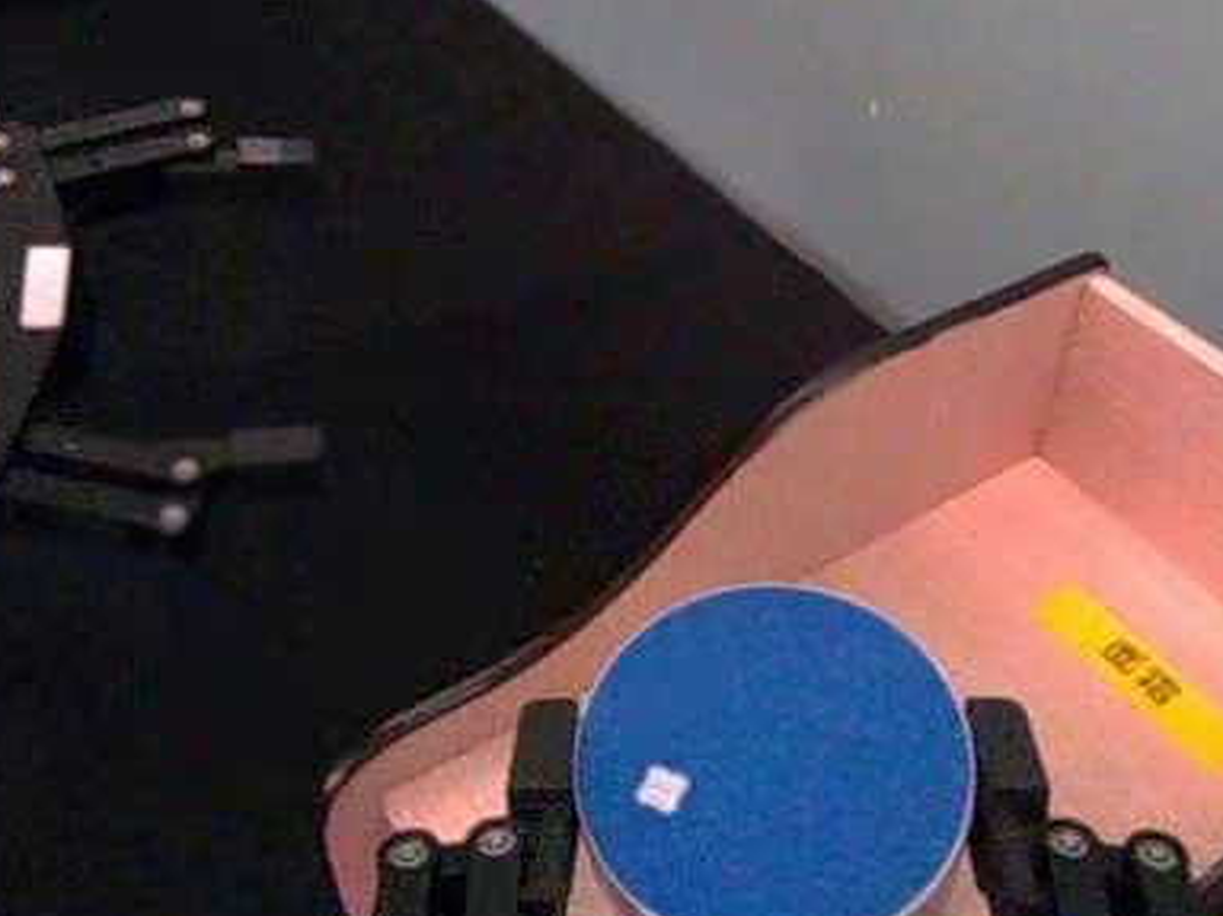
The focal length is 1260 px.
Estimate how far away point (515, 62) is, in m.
0.65
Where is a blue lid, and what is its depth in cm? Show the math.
Location: (777, 767)
Opposite edges: (576, 772), (972, 772)
Span in pixels = 972 - 576 = 396 px
Actual span: about 4.7 cm
Depth = focal length * actual span / span in pixels = 1260 * 4.7 / 396 = 15.0 cm
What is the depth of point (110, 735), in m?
0.33
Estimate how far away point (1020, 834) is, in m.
0.14
